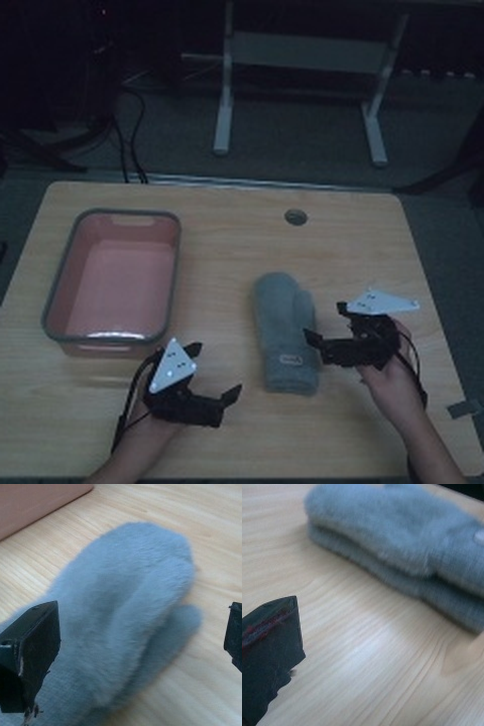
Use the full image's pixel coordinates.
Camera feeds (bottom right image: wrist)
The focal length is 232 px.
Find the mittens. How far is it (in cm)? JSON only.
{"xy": [417, 550], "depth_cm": 17.9}
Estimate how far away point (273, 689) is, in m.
0.073
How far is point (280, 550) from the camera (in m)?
0.228
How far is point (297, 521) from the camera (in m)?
0.278
